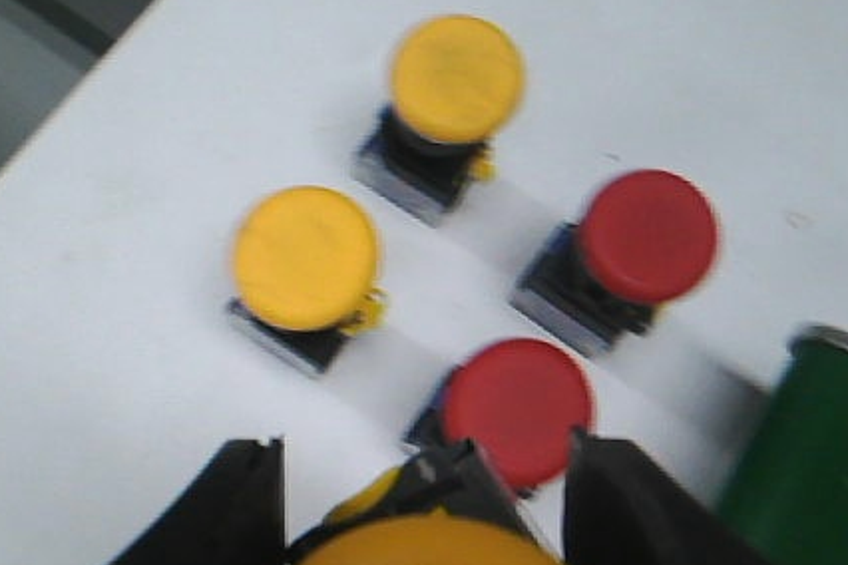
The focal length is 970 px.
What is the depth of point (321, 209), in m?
0.25
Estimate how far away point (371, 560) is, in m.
0.10
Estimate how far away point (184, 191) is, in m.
0.32
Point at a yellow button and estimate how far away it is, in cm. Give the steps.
Location: (456, 84)
Opposite edges: (393, 80), (522, 80)
Apparent span = 522 - 393 = 129 px
Real span ≈ 3.5 cm
Depth = focal length * real span / apparent span = 970 * 3.5 / 129 = 26.3 cm
